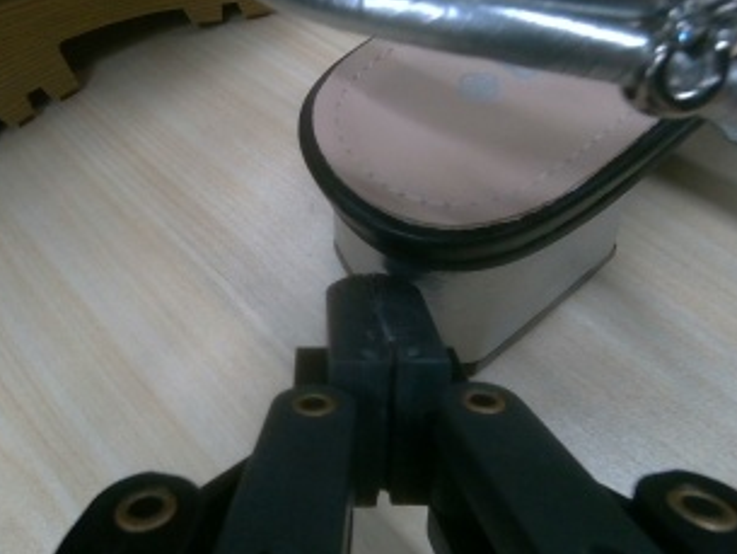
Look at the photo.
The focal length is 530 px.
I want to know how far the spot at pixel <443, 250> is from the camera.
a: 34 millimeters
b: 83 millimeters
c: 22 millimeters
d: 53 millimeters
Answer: b
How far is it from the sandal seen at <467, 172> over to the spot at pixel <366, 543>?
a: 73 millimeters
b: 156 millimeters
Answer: a
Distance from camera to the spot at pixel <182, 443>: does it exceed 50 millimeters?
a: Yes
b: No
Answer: a
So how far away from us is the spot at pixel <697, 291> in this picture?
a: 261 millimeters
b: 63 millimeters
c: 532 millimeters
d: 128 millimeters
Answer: d
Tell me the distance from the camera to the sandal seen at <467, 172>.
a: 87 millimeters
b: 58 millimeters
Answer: a
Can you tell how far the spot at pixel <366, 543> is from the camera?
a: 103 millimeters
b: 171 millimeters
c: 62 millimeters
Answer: a
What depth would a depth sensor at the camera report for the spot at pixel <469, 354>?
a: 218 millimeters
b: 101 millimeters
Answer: b
